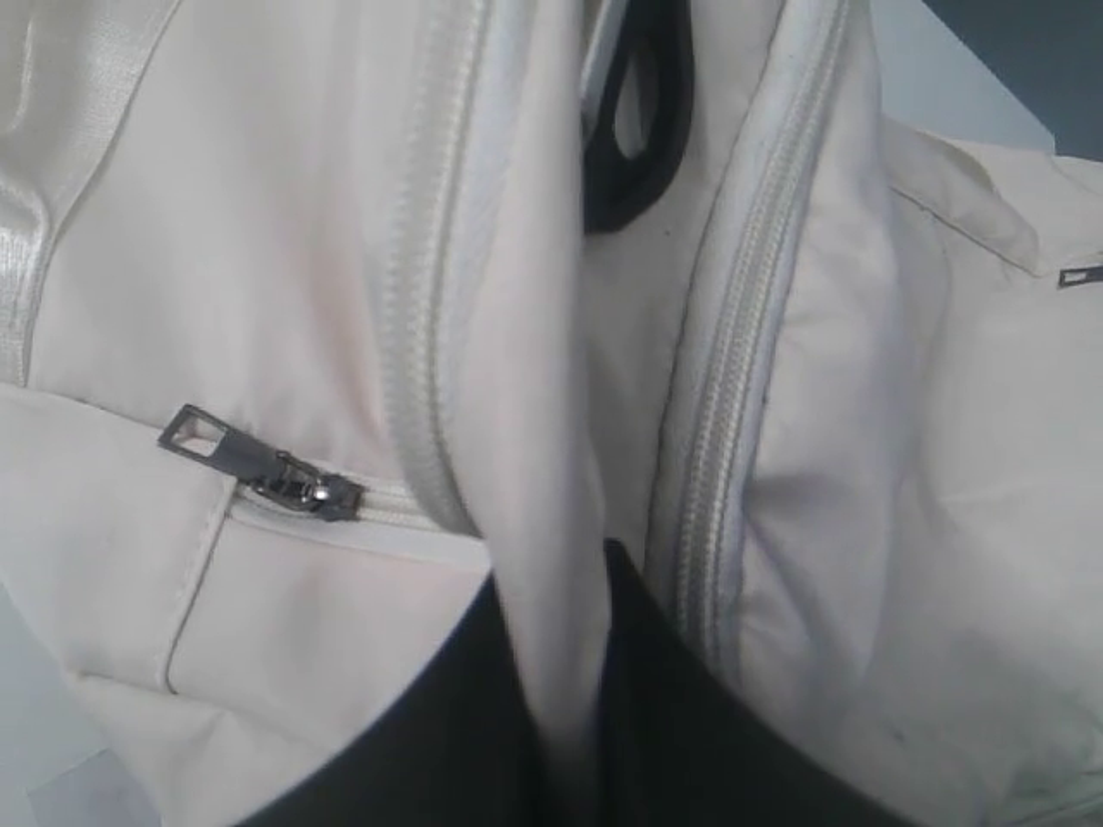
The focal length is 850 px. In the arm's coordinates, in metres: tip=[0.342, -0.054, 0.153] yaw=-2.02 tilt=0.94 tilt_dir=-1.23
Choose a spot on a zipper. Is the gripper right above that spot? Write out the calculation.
Zipper: at (707, 534)
Where the gripper would land: (220, 600)
Gap right in the image ≈ 0.020 m
Gap up in the image ≈ 0.010 m
Image right, in the arm's axes = (cos(yaw), sin(yaw)) = (cos(-2.02), sin(-2.02)) = (-0.434, -0.901)
Image up, in the arm's axes = (-sin(yaw), cos(yaw)) = (0.901, -0.434)
Move = gap right × image right + gap up × image up = 0.020 × (-0.434, -0.901) + 0.010 × (0.901, -0.434) = (0.000, -0.022) m
New position = tip + move = (0.342, -0.054) + (0.000, -0.022) = (0.342, -0.076) m
Length of the move = √(0.000² + (-0.022)²) = 0.022 m
Lined up (within 0.02 m)? 0.022 ≥ 0.02, so no
